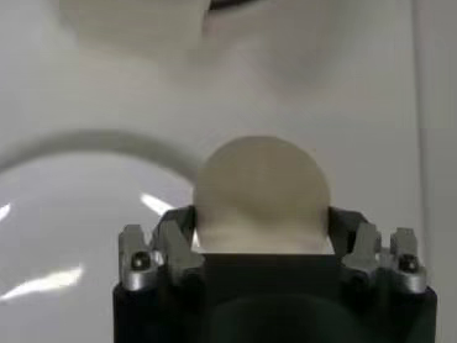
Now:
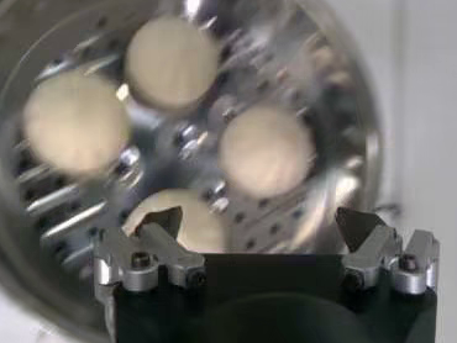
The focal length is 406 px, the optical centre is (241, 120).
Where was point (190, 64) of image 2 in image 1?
out of view
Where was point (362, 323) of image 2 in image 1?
on the gripper
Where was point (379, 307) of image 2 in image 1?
on the gripper
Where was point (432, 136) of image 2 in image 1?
out of view
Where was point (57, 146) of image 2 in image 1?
out of view
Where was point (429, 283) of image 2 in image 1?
on the gripper
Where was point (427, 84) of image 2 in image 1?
out of view
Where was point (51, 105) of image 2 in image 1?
out of view
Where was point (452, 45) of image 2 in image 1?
out of view
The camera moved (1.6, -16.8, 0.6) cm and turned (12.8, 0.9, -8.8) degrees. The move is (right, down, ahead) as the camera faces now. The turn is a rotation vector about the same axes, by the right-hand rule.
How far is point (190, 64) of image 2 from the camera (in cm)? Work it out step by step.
In image 1: out of view, so can't triangulate
Depth by eye: about 32.5 cm
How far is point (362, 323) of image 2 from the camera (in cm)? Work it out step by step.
In image 1: it moves with the camera, so can't triangulate
Depth by eye: about 12.7 cm
